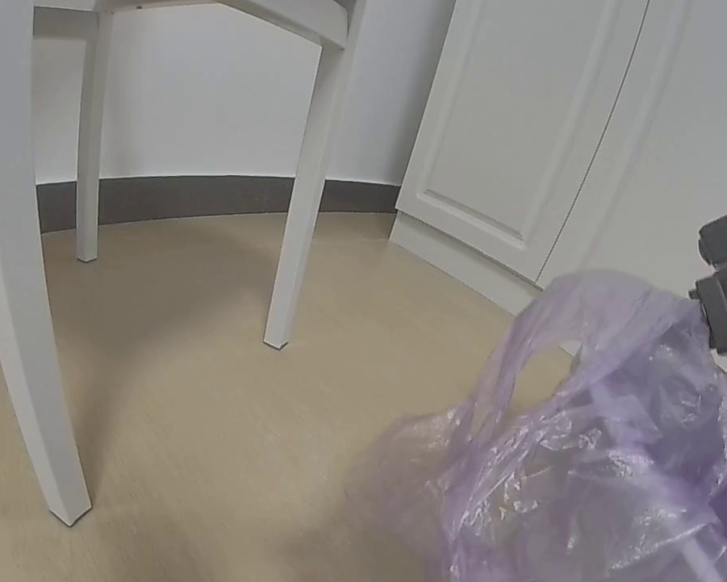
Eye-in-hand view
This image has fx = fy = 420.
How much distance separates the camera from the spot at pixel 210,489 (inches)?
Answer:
Roughly 12.0 in.
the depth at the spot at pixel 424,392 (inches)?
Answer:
Roughly 21.5 in.
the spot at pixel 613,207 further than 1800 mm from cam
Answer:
No.
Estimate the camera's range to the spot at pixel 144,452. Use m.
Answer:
Roughly 0.316 m.
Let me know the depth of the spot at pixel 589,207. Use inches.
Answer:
Roughly 31.1 in.
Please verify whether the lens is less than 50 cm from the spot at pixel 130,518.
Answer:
Yes.
